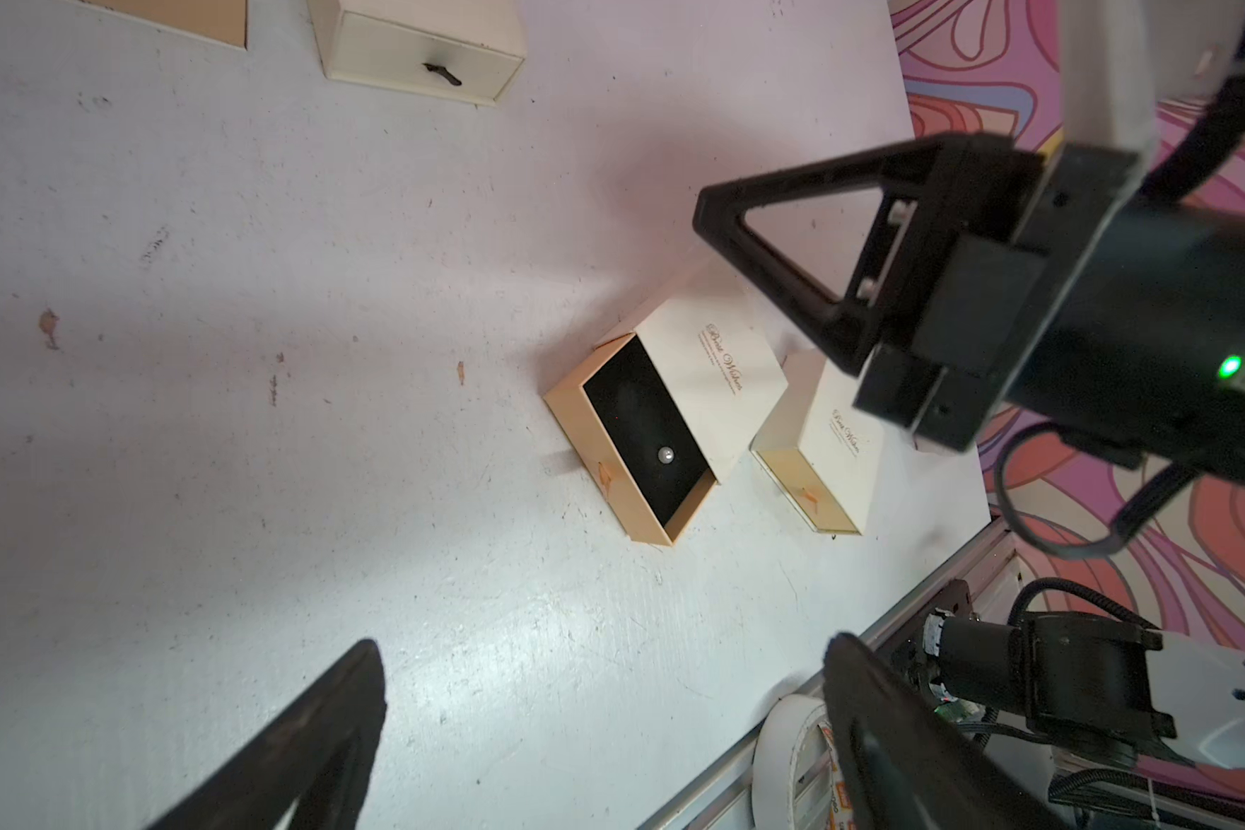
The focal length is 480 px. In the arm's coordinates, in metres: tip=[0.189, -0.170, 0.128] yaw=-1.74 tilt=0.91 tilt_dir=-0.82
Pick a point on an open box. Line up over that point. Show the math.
Open box: at (714, 370)
Spot straight below the gripper: (414, 590)
Gap right in the image ≈ 0.141 m
Gap up in the image ≈ 0.097 m
Image right, in the arm's axes = (cos(yaw), sin(yaw)) = (cos(-1.74), sin(-1.74)) = (-0.168, -0.986)
Image up, in the arm's axes = (-sin(yaw), cos(yaw)) = (0.986, -0.168)
Move = gap right · image right + gap up · image up = 0.141 · (-0.168, -0.986) + 0.097 · (0.986, -0.168) = (0.072, -0.155) m
New position = tip + move = (0.189, -0.170) + (0.072, -0.155) = (0.261, -0.325) m
Distance to move = √(0.072² + (-0.155)²) = 0.171 m
Lined up already (within 0.02 m)? 0.171 ≥ 0.02, so no
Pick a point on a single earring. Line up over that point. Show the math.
Single earring: at (664, 455)
Spot straight below the gripper: (414, 590)
Gap right in the image ≈ 0.113 m
Gap up in the image ≈ 0.054 m
Image right, in the arm's axes = (cos(yaw), sin(yaw)) = (cos(-1.74), sin(-1.74)) = (-0.168, -0.986)
Image up, in the arm's axes = (-sin(yaw), cos(yaw)) = (0.986, -0.168)
Move = gap right · image right + gap up · image up = 0.113 · (-0.168, -0.986) + 0.054 · (0.986, -0.168) = (0.034, -0.120) m
New position = tip + move = (0.189, -0.170) + (0.034, -0.120) = (0.223, -0.290) m
Distance to move = √(0.034² + (-0.120)²) = 0.125 m
Lined up already (within 0.02 m)? 0.125 ≥ 0.02, so no
